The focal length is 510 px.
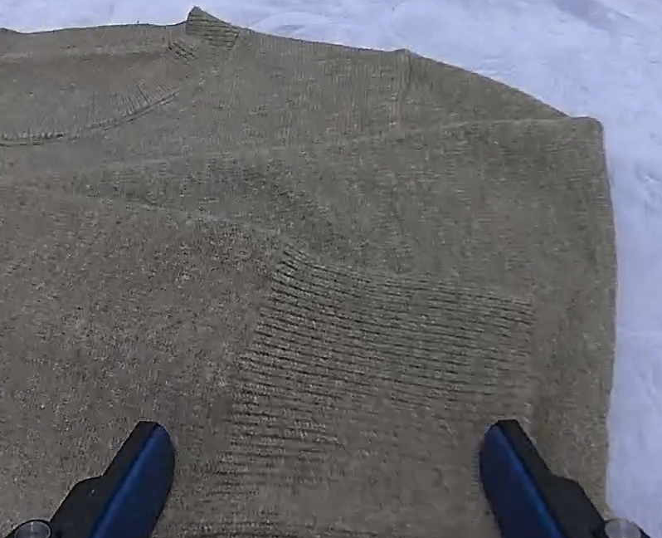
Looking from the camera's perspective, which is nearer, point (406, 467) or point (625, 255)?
point (406, 467)

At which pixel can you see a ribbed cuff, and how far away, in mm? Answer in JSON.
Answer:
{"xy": [364, 348], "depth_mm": 131}

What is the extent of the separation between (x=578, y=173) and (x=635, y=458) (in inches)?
3.88

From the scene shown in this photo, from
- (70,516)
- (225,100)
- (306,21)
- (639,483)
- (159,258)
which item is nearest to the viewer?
(70,516)

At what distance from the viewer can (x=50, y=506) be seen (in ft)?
0.337

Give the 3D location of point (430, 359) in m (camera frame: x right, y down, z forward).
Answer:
(0.026, 0.023, 0.129)

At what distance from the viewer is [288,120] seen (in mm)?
186

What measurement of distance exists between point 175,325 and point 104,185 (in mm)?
65

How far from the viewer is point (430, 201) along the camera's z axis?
0.159 metres

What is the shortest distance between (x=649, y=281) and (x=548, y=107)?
0.082 meters

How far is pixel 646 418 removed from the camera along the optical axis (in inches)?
4.79

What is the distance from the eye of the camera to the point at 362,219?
0.156 meters

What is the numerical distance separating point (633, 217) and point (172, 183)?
16.5 cm

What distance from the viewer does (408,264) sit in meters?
0.147

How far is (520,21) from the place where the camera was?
0.237 m

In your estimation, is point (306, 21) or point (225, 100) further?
point (306, 21)

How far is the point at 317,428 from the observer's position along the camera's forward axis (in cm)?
11.8

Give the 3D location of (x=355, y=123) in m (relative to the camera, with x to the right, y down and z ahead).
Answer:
(0.009, -0.054, 0.184)
